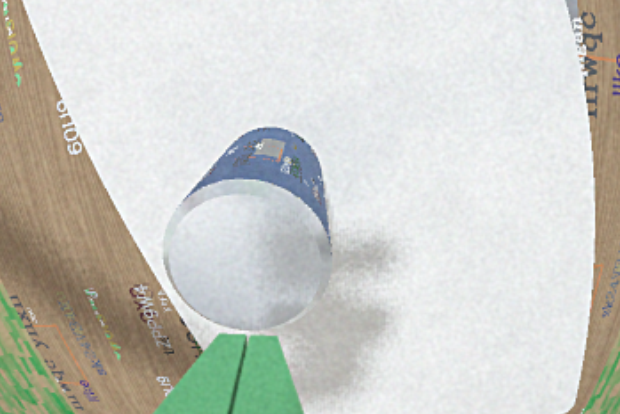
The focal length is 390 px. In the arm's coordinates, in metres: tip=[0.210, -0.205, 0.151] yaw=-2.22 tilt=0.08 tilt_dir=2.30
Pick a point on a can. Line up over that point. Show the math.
Can: pixel (253, 235)
Spot straight below the gripper: (268, 242)
Gap right in the picture ≈ -0.006 m
Gap up in the picture ≈ 0.003 m
Picture right, in the arm's axes = (cos(yaw), sin(yaw)) = (cos(-2.22), sin(-2.22)) = (-0.605, -0.797)
Picture up, in the arm's axes = (-sin(yaw), cos(yaw)) = (0.797, -0.605)
Move = gap right · picture right + gap up · picture up = -0.006 · (-0.605, -0.797) + 0.003 · (0.797, -0.605) = (0.006, 0.003) m
New position = tip + move = (0.210, -0.205) + (0.006, 0.003) = (0.216, -0.202) m
Length of the move = √(0.006² + 0.003²) = 0.007 m
Lined up already (within 0.02 m)? 0.007 < 0.02, so yes
